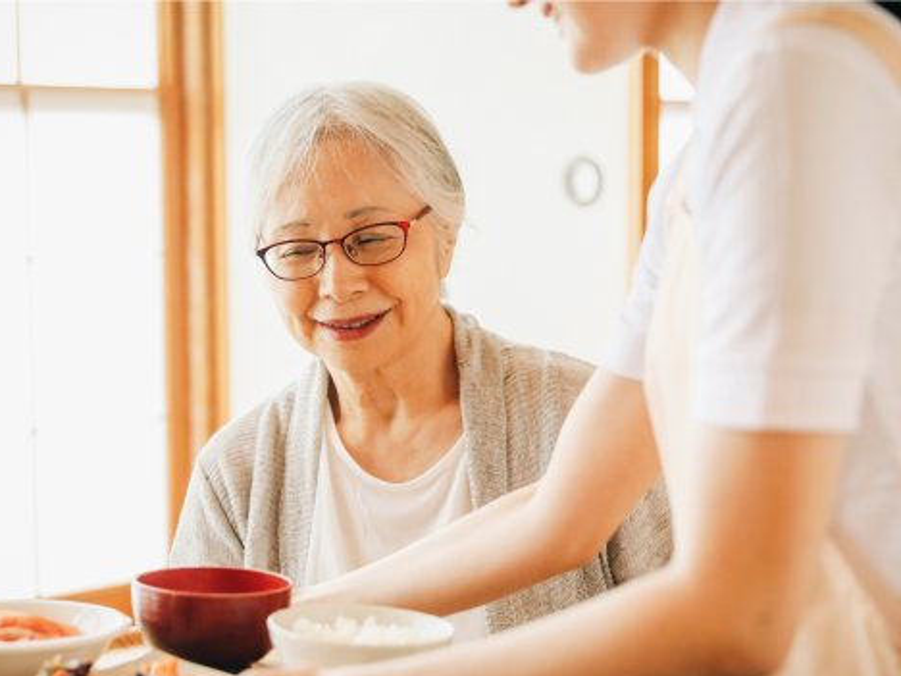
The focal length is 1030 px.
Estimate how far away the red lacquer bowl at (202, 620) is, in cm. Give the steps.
Edge pixels: (131, 587), (290, 602)
Actual size ≈ 16.9 cm
Size in the image = √((290 − 131)² + (602 − 587)²) = 160 px
Distance from the camera = focal length × actual size / size in the image = 1030 × 16.9 / 160 = 108.8 cm
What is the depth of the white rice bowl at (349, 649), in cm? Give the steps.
Edge pixels: (269, 634), (454, 634)
Actual size ≈ 18.7 cm
Size in the image = 454 − 269 = 185 px
Distance from the camera = focal length × actual size / size in the image = 1030 × 18.7 / 185 = 104.1 cm
